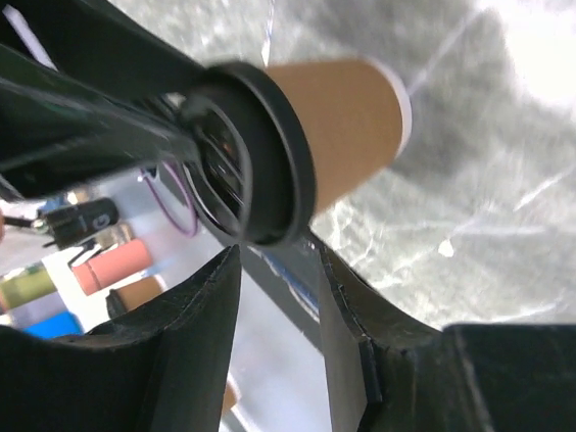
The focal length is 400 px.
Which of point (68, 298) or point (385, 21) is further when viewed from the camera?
point (68, 298)

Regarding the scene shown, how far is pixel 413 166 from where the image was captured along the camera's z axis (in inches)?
8.79

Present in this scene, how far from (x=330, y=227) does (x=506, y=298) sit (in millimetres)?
131

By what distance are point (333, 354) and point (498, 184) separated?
13.7cm

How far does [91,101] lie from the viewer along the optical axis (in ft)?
0.507

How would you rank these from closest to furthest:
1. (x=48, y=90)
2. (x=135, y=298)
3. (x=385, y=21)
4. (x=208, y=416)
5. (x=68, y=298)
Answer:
(x=208, y=416)
(x=48, y=90)
(x=385, y=21)
(x=135, y=298)
(x=68, y=298)

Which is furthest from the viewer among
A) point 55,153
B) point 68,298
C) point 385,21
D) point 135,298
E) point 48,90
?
point 68,298

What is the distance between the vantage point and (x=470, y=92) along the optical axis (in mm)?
181

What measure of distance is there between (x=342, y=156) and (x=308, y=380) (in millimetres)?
336

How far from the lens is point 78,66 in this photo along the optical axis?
0.197 meters

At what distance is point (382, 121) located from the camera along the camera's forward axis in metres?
0.192

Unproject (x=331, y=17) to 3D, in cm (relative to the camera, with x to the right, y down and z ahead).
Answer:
(2.5, -11.3, 22.5)

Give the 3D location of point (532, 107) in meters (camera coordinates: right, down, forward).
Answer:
(0.102, -0.045, 0.163)

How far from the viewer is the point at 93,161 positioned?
0.593 ft

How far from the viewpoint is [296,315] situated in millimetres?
393

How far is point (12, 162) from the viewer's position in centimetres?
16.4

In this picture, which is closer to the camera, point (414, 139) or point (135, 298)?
point (414, 139)

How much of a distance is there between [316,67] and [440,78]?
6.1 centimetres

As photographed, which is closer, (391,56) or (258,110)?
(258,110)

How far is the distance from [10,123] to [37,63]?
0.097ft

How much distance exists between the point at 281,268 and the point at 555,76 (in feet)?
0.912

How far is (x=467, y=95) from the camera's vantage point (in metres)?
0.183

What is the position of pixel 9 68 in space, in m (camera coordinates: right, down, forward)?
(-0.097, -0.051, 0.138)
